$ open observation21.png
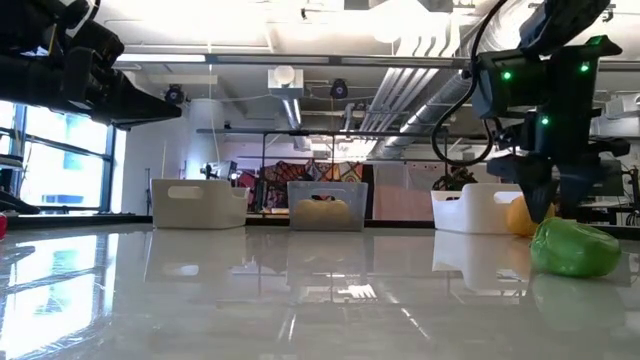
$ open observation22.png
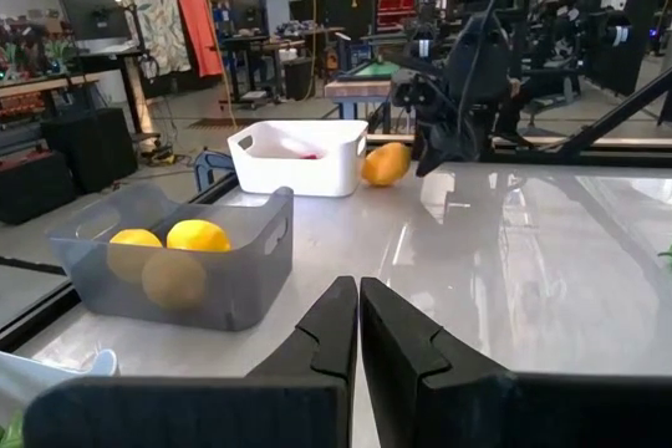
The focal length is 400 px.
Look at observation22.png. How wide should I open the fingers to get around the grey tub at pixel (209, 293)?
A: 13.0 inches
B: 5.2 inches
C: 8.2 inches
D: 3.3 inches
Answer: C
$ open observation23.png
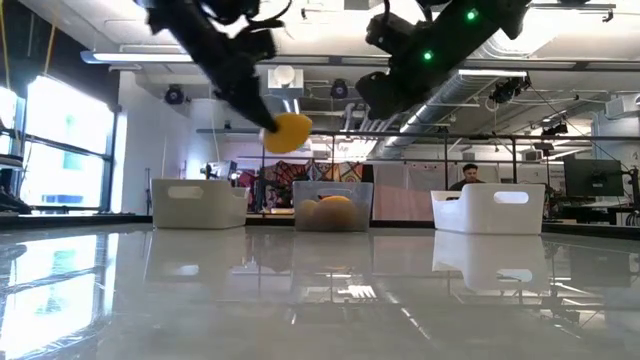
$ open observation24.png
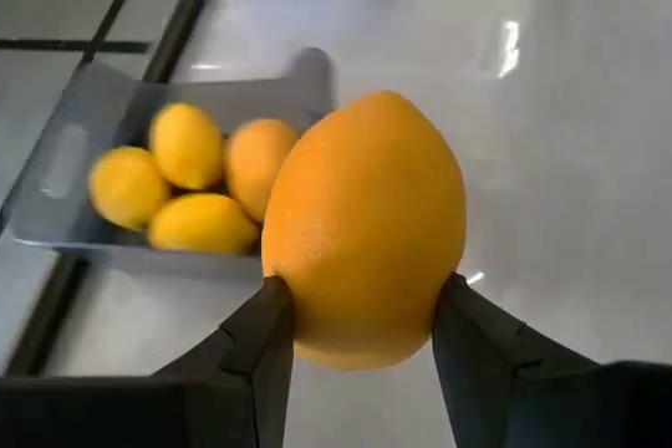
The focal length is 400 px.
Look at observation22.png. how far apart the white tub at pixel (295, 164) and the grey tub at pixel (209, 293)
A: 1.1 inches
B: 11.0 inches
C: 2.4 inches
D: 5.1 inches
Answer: B
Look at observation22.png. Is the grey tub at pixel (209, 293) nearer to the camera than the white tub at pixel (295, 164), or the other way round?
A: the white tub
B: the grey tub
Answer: B
